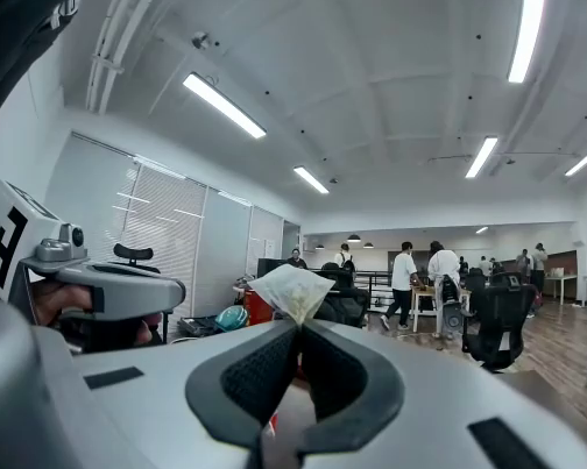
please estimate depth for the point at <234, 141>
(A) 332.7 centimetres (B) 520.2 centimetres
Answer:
A
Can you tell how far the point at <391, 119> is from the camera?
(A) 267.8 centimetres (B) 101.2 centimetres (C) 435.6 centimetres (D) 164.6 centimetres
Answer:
A
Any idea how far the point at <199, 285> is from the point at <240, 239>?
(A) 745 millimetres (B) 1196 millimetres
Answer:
B
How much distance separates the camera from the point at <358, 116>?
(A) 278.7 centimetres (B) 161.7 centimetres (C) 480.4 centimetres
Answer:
A
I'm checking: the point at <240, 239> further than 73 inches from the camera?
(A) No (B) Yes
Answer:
B
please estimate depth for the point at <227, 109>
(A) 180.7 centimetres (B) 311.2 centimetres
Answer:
A
